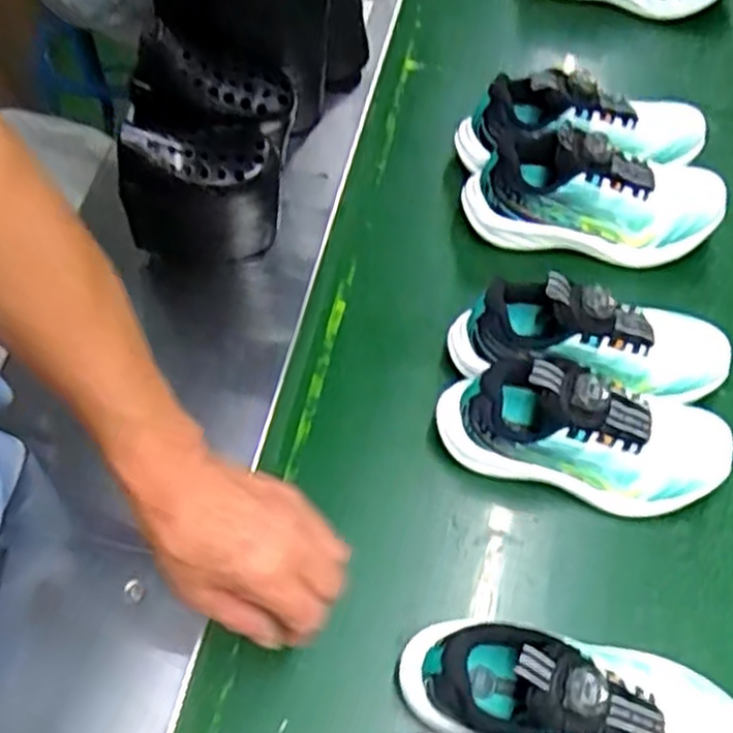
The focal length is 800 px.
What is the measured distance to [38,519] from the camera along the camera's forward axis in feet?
2.084

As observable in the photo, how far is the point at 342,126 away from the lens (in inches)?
32.33

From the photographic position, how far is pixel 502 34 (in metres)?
0.949

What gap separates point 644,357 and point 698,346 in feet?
0.176

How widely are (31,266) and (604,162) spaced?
494mm

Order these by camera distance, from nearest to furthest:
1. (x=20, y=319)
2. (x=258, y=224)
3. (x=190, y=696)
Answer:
(x=20, y=319)
(x=190, y=696)
(x=258, y=224)

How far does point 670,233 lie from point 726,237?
3.90 inches

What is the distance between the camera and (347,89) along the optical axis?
0.849 m

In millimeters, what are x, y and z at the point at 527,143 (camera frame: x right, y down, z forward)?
(150, -208, 746)

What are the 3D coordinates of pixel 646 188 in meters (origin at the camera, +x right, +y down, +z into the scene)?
(0.253, -0.161, 0.726)

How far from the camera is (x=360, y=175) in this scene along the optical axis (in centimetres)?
80.0

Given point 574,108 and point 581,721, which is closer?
point 581,721

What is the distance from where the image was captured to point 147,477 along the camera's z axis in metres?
0.448

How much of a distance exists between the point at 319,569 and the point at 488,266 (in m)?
0.392

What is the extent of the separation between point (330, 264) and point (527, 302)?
0.198 meters

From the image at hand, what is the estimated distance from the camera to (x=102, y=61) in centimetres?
148.5

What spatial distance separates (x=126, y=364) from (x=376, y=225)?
1.292ft

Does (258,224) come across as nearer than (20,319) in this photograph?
No

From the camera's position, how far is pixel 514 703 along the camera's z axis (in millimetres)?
555

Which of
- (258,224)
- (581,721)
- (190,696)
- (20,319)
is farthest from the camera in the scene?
(258,224)

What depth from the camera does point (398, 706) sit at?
57.9 cm

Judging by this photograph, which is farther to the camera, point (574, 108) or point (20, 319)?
point (574, 108)

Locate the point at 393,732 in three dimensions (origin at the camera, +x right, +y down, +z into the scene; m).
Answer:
(0.019, 0.260, 0.570)
